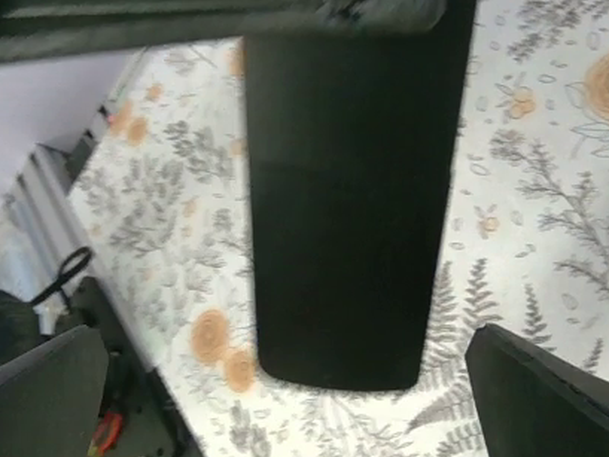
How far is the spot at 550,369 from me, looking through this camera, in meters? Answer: The depth is 0.110 m.
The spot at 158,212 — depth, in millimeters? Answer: It's roughly 530 mm from the lens.
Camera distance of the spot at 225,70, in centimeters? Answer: Roughly 51.8 cm.
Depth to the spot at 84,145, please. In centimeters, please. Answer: The spot at 84,145 sits about 67.0 cm away.
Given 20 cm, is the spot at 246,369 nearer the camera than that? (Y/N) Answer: N.
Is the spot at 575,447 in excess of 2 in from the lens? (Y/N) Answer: Y.
